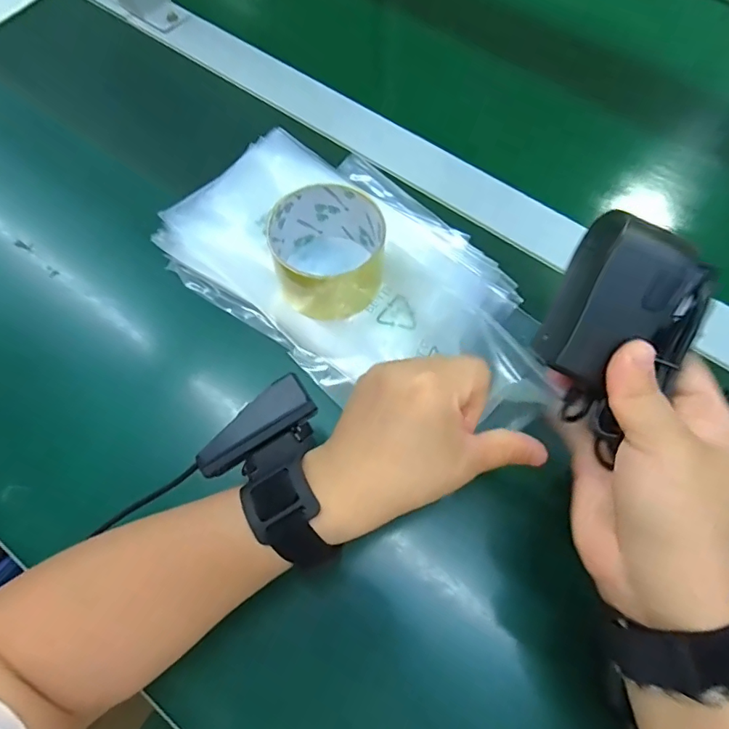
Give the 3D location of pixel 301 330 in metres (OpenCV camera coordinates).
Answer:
(-0.047, -0.026, 0.361)

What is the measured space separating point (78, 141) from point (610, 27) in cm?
75.0

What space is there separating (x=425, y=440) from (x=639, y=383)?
0.309 feet

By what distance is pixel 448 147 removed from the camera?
927mm

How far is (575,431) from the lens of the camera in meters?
0.247

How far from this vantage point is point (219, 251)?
1.291 feet

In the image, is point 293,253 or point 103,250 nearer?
point 293,253

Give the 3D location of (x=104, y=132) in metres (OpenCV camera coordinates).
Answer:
(-0.352, -0.314, 0.659)

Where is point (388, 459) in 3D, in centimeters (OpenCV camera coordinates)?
(1.2, 4.5, 23.0)

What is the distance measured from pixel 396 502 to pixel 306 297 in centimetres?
17.5

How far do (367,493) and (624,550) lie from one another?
11.1cm

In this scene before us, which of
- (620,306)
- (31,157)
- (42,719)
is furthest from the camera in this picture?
(31,157)

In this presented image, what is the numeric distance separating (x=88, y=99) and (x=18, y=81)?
8.2cm

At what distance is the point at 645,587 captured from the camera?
192 mm

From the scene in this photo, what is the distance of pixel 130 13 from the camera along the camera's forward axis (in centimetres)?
51.4

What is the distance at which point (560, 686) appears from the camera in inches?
12.02

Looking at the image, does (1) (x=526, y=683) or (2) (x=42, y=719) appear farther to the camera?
(1) (x=526, y=683)

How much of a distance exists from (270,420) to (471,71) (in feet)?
2.587

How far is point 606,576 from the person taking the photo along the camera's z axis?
8.09 inches

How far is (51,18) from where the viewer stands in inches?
21.32

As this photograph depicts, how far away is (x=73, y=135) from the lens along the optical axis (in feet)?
2.067

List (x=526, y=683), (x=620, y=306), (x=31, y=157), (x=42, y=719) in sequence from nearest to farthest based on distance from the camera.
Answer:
(x=620, y=306) → (x=42, y=719) → (x=526, y=683) → (x=31, y=157)
